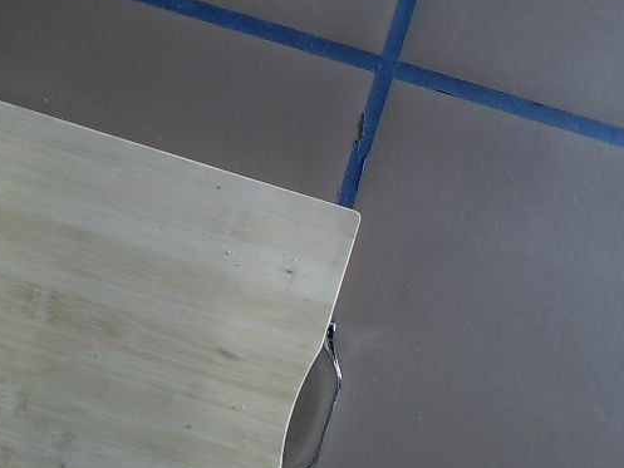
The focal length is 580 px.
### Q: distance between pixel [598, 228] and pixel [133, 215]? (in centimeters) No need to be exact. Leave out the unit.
27

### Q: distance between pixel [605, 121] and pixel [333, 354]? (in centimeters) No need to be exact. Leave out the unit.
21

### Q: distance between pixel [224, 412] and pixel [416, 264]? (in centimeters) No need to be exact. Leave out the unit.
14

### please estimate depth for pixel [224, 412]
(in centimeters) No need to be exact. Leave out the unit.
33

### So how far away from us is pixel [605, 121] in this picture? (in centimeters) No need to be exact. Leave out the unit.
34

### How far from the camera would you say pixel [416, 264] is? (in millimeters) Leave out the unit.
342

